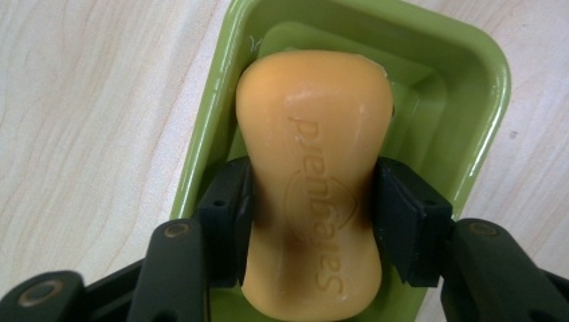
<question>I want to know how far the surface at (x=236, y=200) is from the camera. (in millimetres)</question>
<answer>Somewhere near 78 millimetres.</answer>
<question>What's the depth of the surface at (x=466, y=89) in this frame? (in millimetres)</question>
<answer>Maybe 99 millimetres.</answer>
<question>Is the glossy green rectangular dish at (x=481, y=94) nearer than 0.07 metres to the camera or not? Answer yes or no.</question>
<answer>no</answer>
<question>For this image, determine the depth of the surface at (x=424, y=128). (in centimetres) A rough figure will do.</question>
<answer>11 centimetres from the camera.</answer>
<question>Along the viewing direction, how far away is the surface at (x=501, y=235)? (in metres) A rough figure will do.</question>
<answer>0.07 metres or so.</answer>
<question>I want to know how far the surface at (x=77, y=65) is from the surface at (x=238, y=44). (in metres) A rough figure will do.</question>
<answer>approx 0.08 metres</answer>
